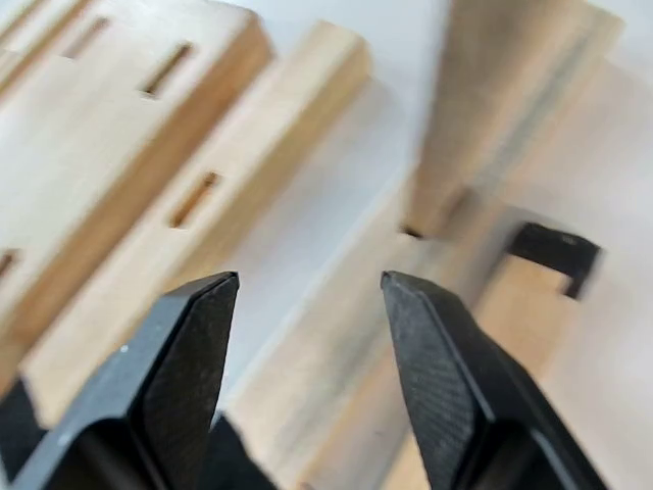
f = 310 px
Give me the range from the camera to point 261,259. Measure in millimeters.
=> 140 millimeters
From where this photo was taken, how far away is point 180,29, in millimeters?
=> 167 millimeters
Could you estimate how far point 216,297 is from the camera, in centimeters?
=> 8.5 centimeters
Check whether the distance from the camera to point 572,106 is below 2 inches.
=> no
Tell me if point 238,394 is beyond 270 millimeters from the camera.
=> no
